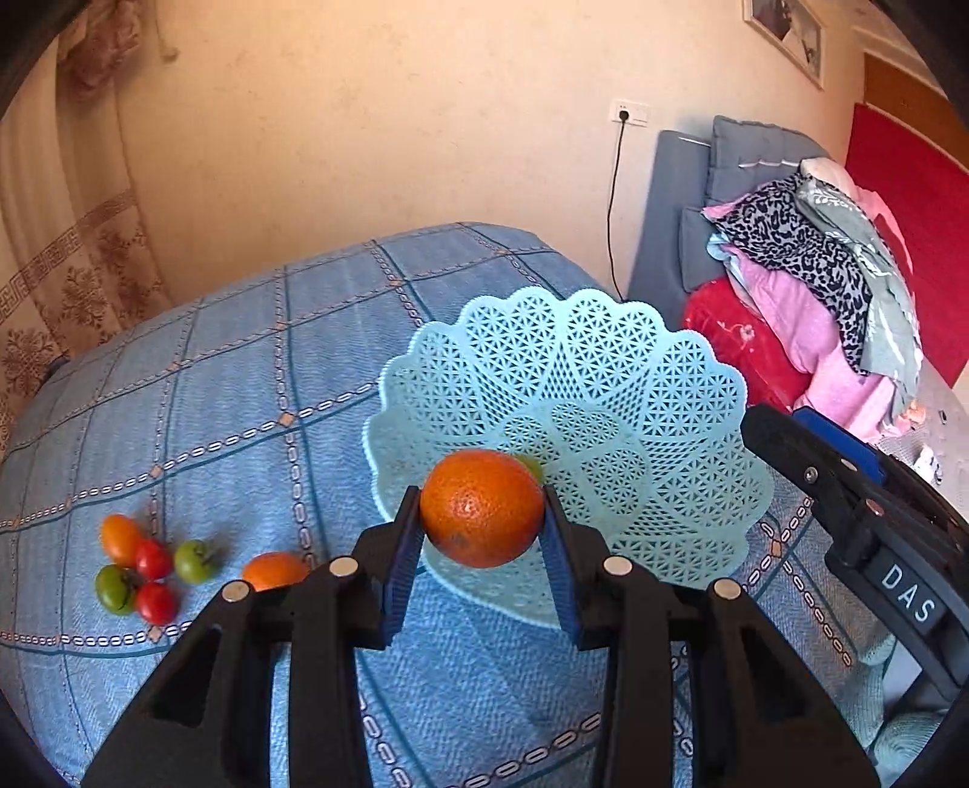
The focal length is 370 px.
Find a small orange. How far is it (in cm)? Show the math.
Position in the image: (482, 504)
Opposite edges: (427, 480), (536, 535)
Size in the image = sqrt((536 - 427)^2 + (535 - 480)^2) = 122 px
Real size: about 3.5 cm
Depth = focal length * real size / size in the image = 370 * 3.5 / 122 = 10.6 cm
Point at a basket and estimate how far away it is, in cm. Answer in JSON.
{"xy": [627, 411], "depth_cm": 24.2}
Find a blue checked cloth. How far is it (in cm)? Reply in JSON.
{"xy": [217, 422], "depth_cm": 23.9}
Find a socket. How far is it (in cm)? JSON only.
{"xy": [637, 110], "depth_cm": 93.3}
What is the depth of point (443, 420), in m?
0.226
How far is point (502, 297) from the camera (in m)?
0.335
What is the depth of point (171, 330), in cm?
33.0
